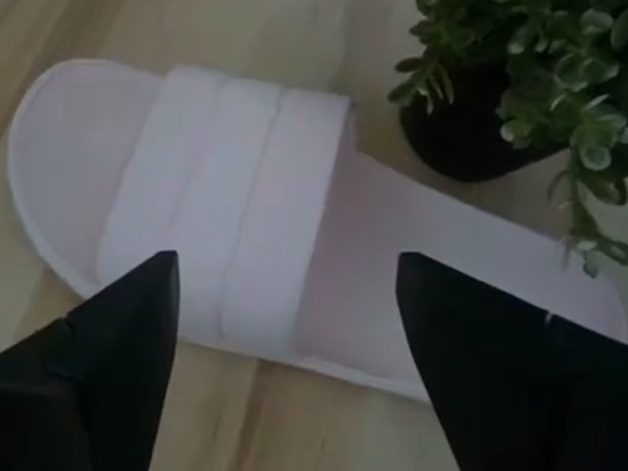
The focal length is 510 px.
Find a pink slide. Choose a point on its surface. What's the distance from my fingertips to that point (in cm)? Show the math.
Where the fingertips would meet: pixel (291, 281), depth ≈ 11.0 cm
Pink slide: pixel (196, 162), depth ≈ 18.0 cm
Forward = object depth − fingertip depth = 18.0 − 11.0 = 7.0 cm
Right of the fingertips ≈ -2.7 cm
Down from the fingertips ≈ -2.9 cm
Straight-line distance = √(forward² + right² + down²) = √(7.0² + (-2.7)² + (-2.9)²) = 8.0 cm
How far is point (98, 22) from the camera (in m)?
0.254
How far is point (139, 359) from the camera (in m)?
0.077
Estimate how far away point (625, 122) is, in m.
0.110
